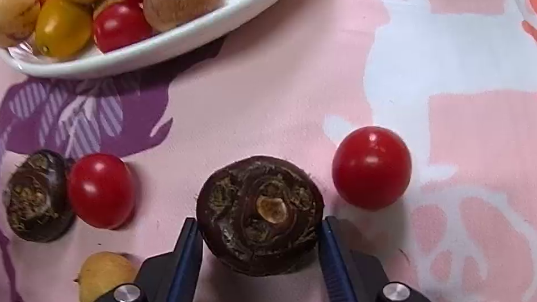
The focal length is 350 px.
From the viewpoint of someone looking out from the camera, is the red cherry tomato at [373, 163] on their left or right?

right

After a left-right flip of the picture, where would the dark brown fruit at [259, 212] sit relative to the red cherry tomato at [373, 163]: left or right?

right

